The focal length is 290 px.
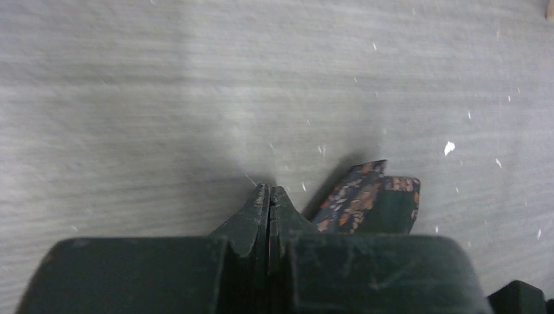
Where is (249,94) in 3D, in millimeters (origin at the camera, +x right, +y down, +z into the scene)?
(-13, -29, 136)

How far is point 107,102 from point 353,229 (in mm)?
145

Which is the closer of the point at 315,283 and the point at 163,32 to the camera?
the point at 315,283

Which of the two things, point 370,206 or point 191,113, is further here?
point 370,206

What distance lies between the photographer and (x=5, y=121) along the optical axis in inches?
3.97

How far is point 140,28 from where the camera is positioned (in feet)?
0.367

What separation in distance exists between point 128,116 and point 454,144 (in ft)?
0.673

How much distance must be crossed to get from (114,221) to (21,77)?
64 mm

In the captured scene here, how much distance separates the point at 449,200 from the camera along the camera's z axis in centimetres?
21.9

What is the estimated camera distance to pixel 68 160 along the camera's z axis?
111 mm

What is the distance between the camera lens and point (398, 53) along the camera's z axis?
0.549 ft

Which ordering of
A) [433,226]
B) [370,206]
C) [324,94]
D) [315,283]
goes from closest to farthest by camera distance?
1. [315,283]
2. [324,94]
3. [370,206]
4. [433,226]

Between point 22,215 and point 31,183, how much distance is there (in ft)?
0.043

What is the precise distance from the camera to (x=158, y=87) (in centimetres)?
11.9

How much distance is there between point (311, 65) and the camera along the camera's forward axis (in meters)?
0.146

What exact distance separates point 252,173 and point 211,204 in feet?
0.082

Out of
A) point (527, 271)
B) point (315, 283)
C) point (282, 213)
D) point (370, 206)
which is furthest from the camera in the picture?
point (527, 271)

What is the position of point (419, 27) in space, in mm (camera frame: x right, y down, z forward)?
(83, -75, 170)

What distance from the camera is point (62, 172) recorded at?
0.366 feet

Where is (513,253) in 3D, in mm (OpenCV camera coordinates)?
(227, 93, 281)

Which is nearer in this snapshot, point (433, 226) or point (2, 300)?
point (2, 300)

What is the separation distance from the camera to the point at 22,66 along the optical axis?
99mm

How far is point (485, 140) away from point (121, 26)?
0.245m
